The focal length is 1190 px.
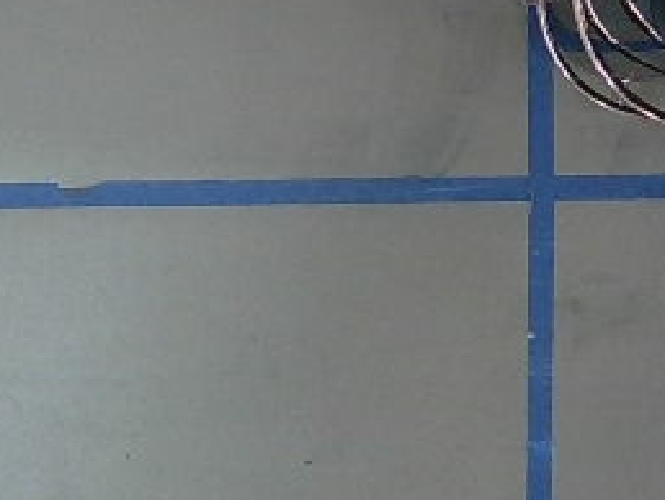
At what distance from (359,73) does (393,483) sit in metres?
0.165

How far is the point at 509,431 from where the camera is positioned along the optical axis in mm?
486

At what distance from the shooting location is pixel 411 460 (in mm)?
488

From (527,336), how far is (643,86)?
0.108 m

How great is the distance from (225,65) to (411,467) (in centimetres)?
17.7

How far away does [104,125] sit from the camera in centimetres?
46.4

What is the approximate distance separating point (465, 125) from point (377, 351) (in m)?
0.097

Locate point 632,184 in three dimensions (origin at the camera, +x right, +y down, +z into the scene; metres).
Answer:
(0.118, -0.026, 0.467)

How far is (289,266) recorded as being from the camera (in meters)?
0.474

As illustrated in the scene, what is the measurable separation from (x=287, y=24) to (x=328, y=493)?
0.188 metres

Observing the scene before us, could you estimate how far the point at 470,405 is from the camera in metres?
0.484

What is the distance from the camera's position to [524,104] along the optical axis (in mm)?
461

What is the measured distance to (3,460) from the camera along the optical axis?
48.9 cm

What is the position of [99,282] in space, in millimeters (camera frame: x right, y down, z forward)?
(-92, 13, 476)

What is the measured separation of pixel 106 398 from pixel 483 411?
0.150m

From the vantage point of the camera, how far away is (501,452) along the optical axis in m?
0.487

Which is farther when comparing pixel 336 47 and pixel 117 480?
pixel 117 480

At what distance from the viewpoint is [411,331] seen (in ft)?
1.570

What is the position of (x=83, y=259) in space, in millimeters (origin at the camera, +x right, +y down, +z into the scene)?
(-98, 3, 474)

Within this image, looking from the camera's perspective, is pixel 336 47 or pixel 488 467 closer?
pixel 336 47
